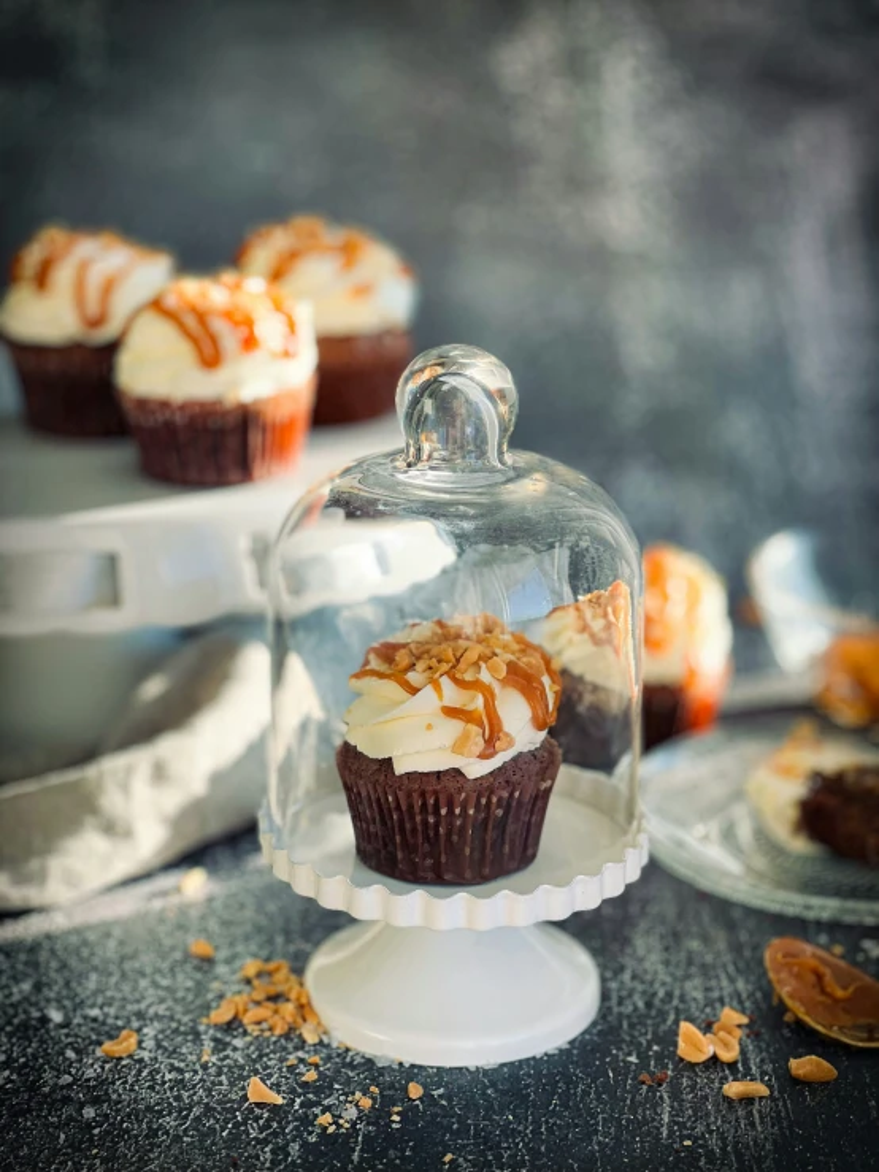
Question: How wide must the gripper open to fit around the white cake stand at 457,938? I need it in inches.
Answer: About 4.1 inches.

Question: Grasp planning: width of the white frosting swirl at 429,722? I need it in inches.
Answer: About 2.4 inches.

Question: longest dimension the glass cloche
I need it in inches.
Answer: About 6.7 inches.

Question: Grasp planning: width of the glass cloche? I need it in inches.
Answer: About 4.5 inches.

